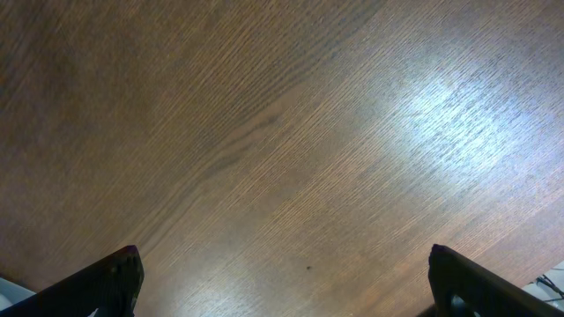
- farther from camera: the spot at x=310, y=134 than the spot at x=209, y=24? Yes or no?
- yes
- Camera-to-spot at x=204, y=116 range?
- 24.7 centimeters
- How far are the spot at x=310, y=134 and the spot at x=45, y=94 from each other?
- 22.3 centimeters
